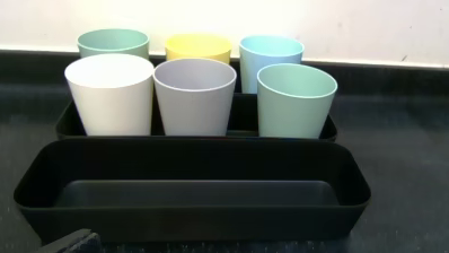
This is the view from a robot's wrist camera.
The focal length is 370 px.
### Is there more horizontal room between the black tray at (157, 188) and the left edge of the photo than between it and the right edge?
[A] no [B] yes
A

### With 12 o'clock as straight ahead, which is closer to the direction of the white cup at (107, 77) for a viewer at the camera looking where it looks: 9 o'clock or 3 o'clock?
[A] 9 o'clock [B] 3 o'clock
A

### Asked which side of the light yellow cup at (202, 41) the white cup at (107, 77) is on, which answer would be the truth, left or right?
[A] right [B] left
B

